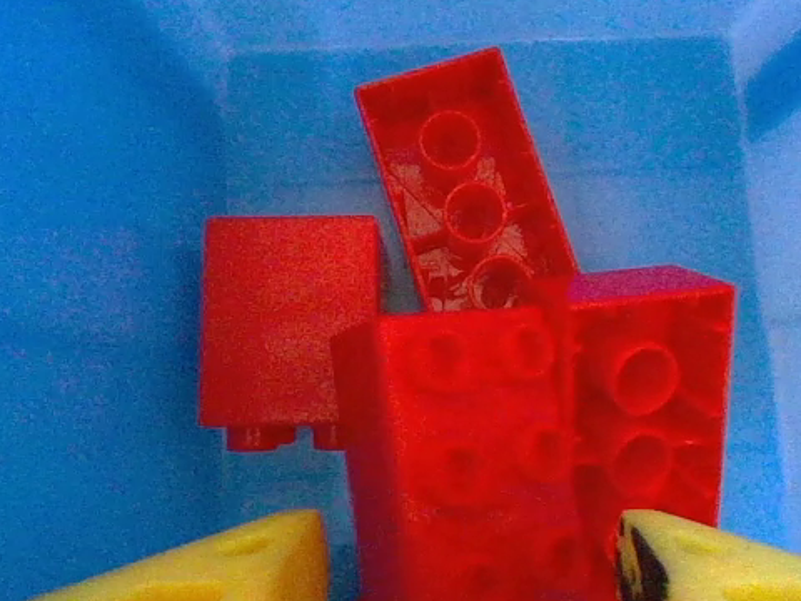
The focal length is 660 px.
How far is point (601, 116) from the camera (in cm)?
15.9
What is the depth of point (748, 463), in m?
0.15
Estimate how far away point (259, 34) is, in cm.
15.1
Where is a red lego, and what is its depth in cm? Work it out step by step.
Location: (464, 182)
Opposite edges: (392, 210), (540, 162)
Size in pixels = sqrt((540 - 392)^2 + (210 - 162)^2) = 156 px
Physical size ≈ 3.2 cm
Distance from the camera = focal length * physical size / size in pixels = 660 * 3.2 / 156 = 13.5 cm
